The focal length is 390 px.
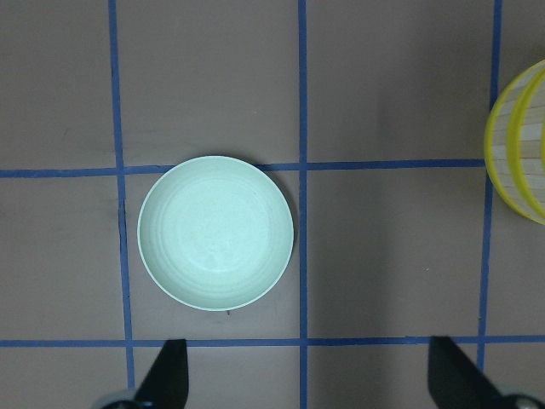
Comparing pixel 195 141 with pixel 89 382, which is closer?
pixel 195 141

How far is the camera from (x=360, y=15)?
1.622 feet

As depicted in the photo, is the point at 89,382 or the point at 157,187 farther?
the point at 89,382

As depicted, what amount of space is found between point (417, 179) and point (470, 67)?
153 millimetres

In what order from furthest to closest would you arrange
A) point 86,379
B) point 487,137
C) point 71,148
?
point 86,379
point 71,148
point 487,137

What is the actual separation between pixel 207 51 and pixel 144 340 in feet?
1.309

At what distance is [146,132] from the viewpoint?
51.9 cm

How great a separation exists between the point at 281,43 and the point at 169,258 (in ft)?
1.035

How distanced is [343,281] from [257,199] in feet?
0.525

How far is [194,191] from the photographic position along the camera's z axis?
52.2 cm

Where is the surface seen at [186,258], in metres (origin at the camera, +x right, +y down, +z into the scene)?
(-0.118, 0.071, 0.532)

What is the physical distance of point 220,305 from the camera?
518 mm

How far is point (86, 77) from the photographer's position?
513 millimetres

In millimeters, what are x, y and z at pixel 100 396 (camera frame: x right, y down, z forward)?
(-249, 271, 561)

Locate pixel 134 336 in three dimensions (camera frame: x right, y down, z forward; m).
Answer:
(-0.196, 0.181, 0.550)

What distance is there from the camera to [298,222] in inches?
20.69

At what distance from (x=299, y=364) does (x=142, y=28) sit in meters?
0.492

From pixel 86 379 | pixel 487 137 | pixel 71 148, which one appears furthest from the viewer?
pixel 86 379

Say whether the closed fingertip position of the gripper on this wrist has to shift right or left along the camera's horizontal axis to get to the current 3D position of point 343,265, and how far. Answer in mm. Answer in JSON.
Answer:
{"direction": "right", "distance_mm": 80}

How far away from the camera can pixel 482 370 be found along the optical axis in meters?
0.540

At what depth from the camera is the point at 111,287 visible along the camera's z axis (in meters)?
0.543

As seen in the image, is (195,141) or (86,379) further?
(86,379)

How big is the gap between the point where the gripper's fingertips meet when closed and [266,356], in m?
0.416

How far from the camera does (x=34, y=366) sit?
1.833ft

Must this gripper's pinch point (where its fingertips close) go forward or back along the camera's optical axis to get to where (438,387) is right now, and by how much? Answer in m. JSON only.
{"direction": "back", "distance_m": 0.022}

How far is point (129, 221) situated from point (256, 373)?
0.896 ft

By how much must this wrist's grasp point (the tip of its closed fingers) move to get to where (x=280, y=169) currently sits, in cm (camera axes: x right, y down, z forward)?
(-0.5, -10.6, 35.8)
